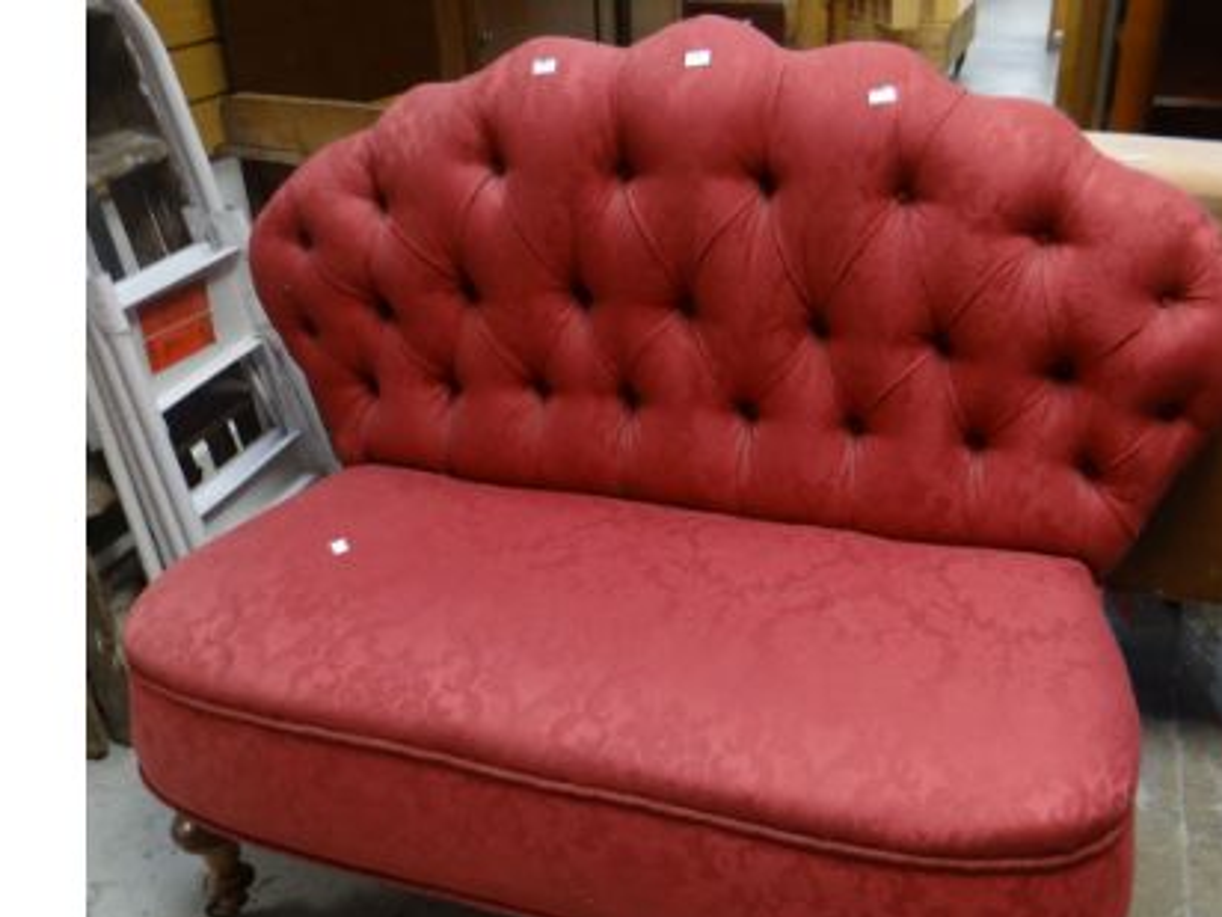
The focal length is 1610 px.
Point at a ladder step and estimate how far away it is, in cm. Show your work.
Position in the image: (170, 271)
Edge pixels: (117, 298), (235, 247)
Size in the image = √((235 − 117)² + (298 − 247)²) = 129 px
Real size ≈ 17.9 cm
Depth = focal length × real size ÷ size in the image = 1610 × 17.9 ÷ 129 = 223.4 cm
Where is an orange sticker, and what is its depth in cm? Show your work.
Position in the image: (176, 327)
Edge pixels: (149, 366), (206, 289)
Size in the image = √((206 − 149)² + (366 − 289)²) = 96 px
Real size ≈ 13.6 cm
Depth = focal length × real size ÷ size in the image = 1610 × 13.6 ÷ 96 = 228.1 cm
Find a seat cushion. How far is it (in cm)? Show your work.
Position in the image: (662, 725)
Edge pixels: (129, 636), (1125, 814)
Size in the image = √((1125 − 129)² + (814 − 636)²) = 1012 px
Real size ≈ 103.6 cm
Depth = focal length × real size ÷ size in the image = 1610 × 103.6 ÷ 1012 = 164.8 cm
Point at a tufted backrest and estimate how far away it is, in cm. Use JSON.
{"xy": [760, 295], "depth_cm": 188.2}
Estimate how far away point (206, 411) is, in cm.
237.7
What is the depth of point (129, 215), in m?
2.25
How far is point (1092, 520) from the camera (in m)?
1.83
